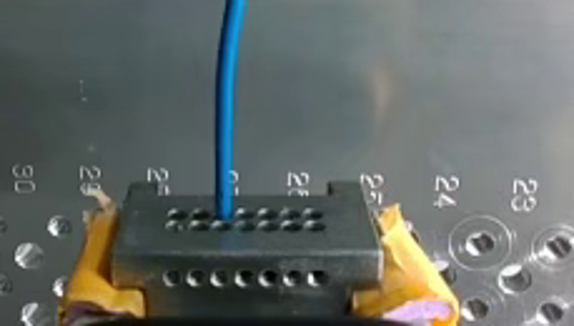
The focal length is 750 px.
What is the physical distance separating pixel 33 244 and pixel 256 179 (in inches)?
2.81

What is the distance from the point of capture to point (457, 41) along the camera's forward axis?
7.68 inches

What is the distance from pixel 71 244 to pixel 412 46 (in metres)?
0.113

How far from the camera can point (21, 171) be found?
0.704ft

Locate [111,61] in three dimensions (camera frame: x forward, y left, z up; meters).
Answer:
(0.202, 0.048, 0.028)

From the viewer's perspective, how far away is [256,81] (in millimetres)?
202

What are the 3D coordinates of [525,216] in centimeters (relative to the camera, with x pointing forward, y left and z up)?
(21.0, -6.4, -1.4)

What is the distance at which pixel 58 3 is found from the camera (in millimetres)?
197

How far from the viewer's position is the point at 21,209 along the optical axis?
0.717 ft

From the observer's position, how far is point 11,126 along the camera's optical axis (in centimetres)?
21.0

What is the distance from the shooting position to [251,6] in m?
0.195

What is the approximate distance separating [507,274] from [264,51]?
0.092m

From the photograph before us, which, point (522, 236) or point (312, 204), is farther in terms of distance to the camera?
point (522, 236)

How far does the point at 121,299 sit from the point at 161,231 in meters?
0.012

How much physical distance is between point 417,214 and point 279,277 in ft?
0.349

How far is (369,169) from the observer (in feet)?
0.683

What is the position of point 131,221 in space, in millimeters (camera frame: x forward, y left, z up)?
(120, 25, -9)

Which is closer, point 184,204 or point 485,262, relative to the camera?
point 184,204

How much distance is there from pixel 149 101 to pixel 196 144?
0.018 m

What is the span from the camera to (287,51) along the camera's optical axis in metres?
0.198

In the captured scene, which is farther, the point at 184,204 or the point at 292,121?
the point at 292,121
